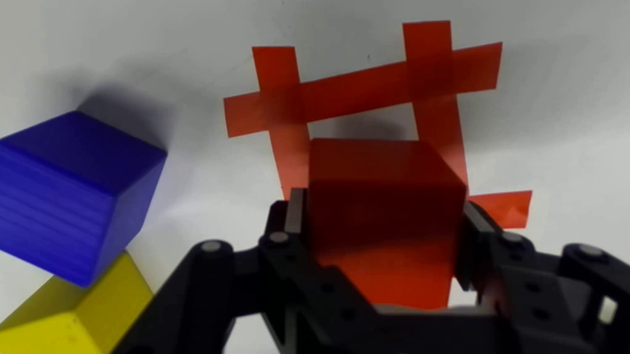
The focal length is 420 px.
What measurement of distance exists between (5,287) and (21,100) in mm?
120

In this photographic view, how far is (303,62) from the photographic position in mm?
180

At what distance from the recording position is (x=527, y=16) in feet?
0.549

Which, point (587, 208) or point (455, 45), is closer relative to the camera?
point (455, 45)

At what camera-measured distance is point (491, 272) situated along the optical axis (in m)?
0.115

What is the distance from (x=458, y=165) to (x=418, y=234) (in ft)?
0.204

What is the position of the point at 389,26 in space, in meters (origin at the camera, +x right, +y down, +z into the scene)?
(0.030, -0.062, 0.172)

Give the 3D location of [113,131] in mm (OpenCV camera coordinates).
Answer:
(-96, -22, 194)

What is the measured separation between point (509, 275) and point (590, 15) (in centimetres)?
12.2

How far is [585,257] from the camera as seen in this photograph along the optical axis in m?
0.120

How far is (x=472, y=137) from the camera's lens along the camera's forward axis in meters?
0.187

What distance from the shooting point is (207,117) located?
0.630 ft

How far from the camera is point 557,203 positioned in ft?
0.641

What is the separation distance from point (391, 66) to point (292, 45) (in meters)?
0.043

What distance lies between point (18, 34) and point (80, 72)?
33 mm

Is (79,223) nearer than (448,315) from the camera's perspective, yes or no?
No

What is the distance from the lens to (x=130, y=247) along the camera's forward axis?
22.3 centimetres

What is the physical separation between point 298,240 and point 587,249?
81 mm

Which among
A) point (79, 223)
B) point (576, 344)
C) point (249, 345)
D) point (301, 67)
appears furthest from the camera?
point (249, 345)

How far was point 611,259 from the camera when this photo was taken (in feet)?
0.397

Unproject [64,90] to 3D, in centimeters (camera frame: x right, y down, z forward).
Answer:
(-11.9, -4.1, 19.2)

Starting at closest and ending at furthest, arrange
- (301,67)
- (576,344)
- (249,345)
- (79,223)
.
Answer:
(576,344), (79,223), (301,67), (249,345)
